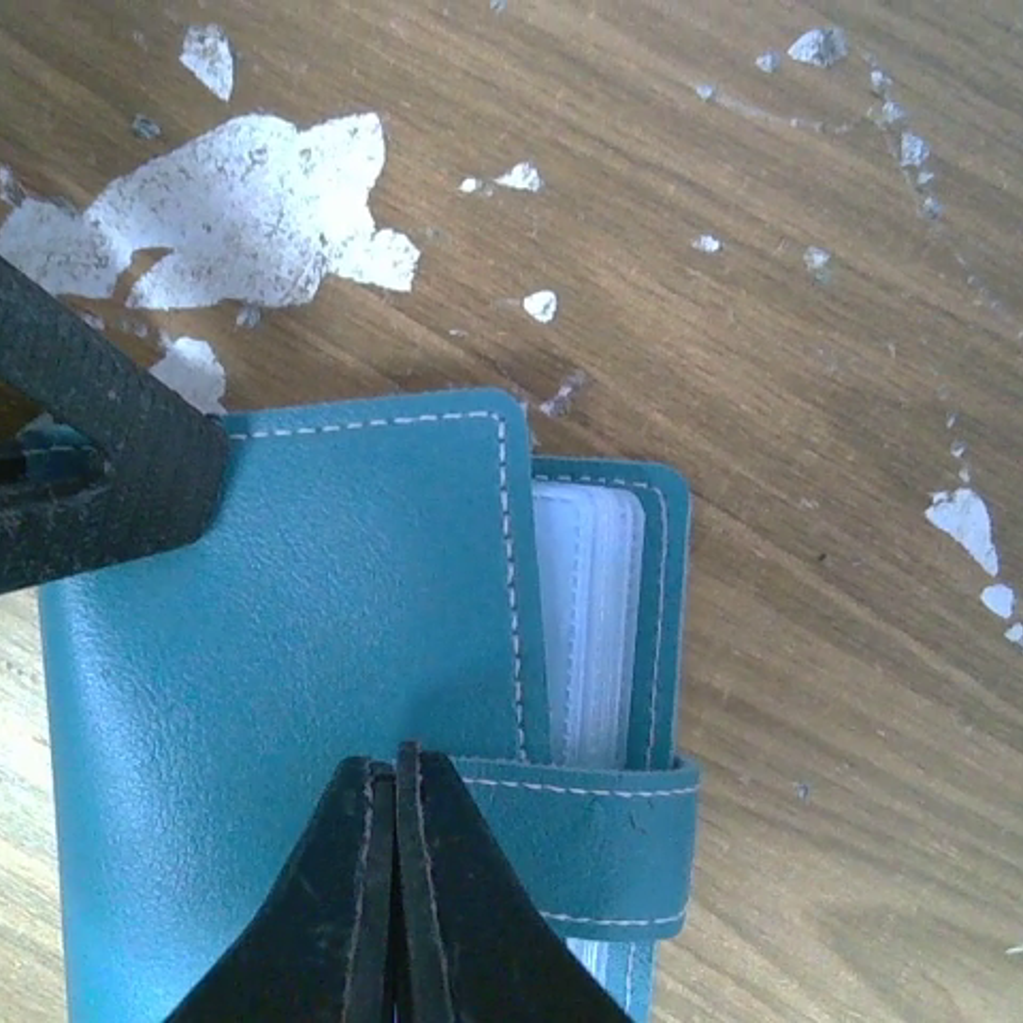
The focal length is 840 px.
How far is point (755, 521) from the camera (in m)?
0.119
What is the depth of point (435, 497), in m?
0.102
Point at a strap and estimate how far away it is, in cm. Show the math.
Position in the image: (597, 842)
Endpoints: (574, 936), (576, 767)
Apparent span = sqrt((576 - 574)**2 + (936 - 767)**2) = 169 px
Actual span ~ 2.2 cm
Distance from the camera = focal length * actual span / apparent span = 840 * 2.2 / 169 = 10.9 cm
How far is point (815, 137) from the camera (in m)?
0.115
